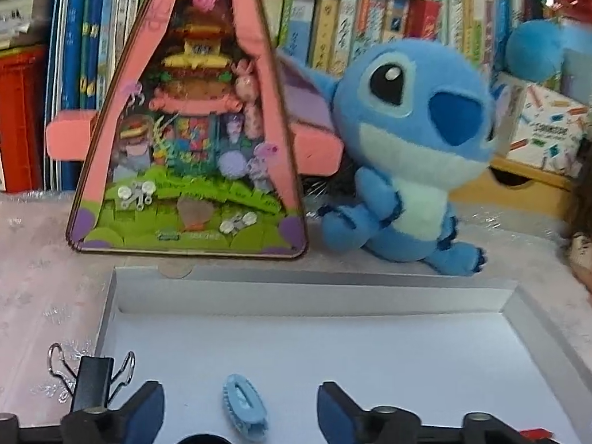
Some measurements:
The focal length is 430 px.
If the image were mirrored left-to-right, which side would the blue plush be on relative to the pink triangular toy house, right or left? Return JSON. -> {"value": "left"}
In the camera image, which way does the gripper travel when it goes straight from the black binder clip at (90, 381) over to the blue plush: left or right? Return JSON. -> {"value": "right"}
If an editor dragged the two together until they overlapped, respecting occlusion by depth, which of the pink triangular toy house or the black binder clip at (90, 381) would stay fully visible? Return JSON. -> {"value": "the black binder clip"}
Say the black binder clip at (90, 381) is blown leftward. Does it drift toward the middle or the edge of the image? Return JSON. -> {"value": "the edge"}
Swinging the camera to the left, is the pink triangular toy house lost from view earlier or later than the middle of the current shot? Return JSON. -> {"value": "later"}
